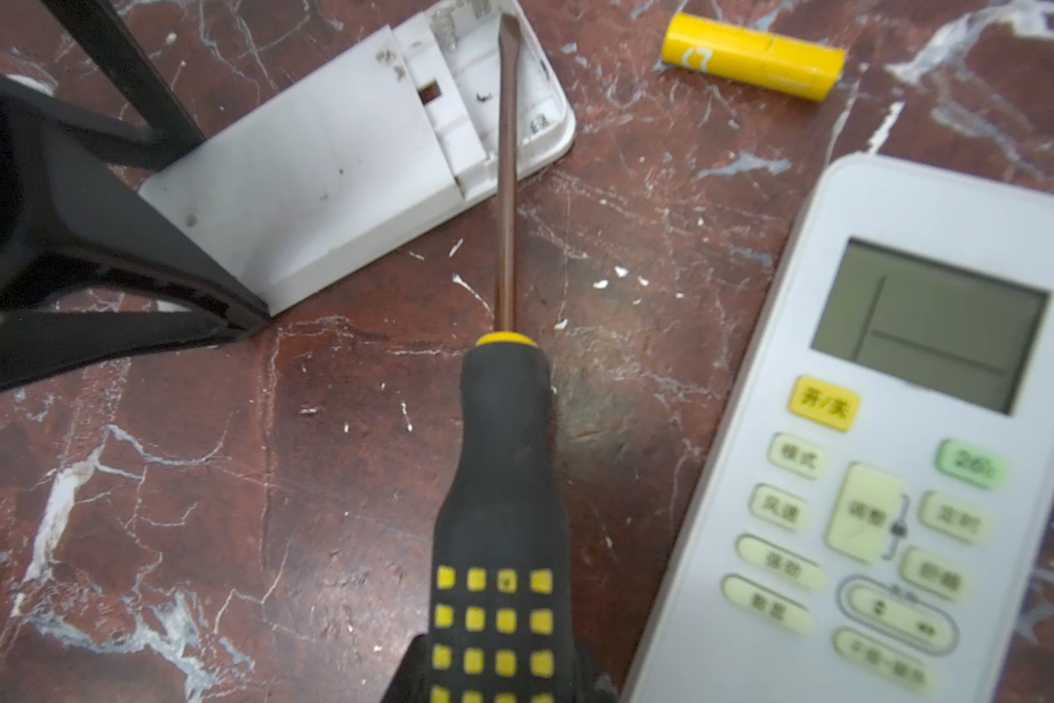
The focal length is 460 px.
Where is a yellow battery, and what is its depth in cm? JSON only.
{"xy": [773, 61], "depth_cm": 11.5}
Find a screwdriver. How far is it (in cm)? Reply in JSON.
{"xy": [498, 675], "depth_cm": 6.5}
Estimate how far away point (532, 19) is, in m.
0.14
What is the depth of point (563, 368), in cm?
12.1
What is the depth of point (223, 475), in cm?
13.7
